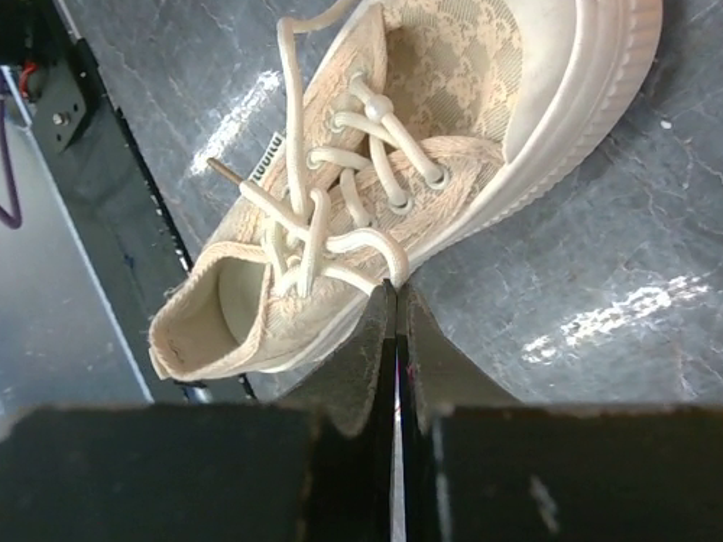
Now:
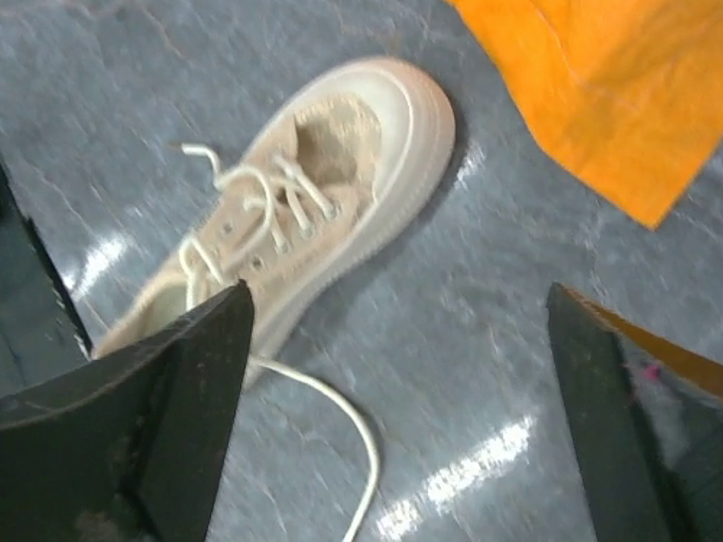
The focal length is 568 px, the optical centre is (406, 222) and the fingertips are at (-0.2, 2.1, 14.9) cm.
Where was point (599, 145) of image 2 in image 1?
out of view
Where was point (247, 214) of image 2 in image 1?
[315, 170]
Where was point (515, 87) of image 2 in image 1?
out of view
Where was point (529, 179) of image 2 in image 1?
out of view
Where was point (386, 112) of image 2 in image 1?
[533, 9]
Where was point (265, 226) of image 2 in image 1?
[338, 192]
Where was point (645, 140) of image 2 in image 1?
out of view
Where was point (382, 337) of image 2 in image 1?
[513, 328]
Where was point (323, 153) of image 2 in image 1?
[430, 67]
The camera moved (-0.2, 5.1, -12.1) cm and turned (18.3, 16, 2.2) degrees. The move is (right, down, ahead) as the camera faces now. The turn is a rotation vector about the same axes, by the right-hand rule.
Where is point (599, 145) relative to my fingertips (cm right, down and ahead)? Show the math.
Match in image 1: out of view, so can't triangulate
Depth by eye ≈ 30.2 cm
Right of the camera = (x − centre x) × depth / focal length = (599 − 406) × 30.2 / 568 = 10.3 cm
Down from the camera = (y − centre y) × depth / focal length = (145 − 222) × 30.2 / 568 = -4.1 cm
From the fingertips = (right, down, depth) − fingertips = (10.3, -4.1, 30.2) − (-0.2, 2.1, 14.9) = (10.5, -6.2, 15.3) cm
Is that point where the fingertips would close? no
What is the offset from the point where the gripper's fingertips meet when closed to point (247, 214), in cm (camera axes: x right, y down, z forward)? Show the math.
Match in image 1: (315, 170)
Lens distortion: small
Corrected for the turn = (315, 170) rotated by (-18.3, -16, -2.2) degrees = (135, 366)
Parallax in y = 366 − 214 = 152 px
Pixels from centre = 366 − 222 = 144 px
Depth = (focal length × move down − pixels from centre × move ahead) / parallax = (568 × 5.1 − 144 × (-12.1)) / 152 = (2896.8 − (-1742.4)) / 152 = 4639.2 / 152 = 30.5 cm
Right of the camera = (x − centre x) × depth / focal length = (247 − 406) × 30.5 / 568 = -8.5 cm
Down from the camera = (y − centre y) × depth / focal length = (214 − 222) × 30.5 / 568 = -0.4 cm
From the fingertips = (right, down, depth) − fingertips = (-8.5, -0.4, 30.5) − (-0.2, 2.1, 14.9) = (-8.3, -2.5, 15.6) cm
Is that point where the fingertips would close? no
